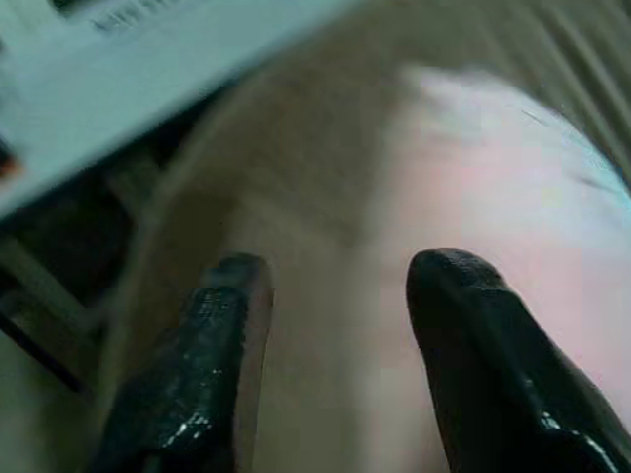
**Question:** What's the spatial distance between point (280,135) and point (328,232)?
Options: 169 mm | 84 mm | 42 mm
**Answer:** 84 mm

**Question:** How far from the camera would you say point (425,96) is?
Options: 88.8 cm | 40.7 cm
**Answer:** 40.7 cm

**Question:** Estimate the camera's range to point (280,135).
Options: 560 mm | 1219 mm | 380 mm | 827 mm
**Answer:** 380 mm

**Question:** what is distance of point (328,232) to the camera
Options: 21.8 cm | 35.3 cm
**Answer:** 35.3 cm

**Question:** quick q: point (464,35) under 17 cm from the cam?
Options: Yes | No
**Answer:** No

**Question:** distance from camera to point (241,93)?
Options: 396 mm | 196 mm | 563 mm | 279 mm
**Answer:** 396 mm

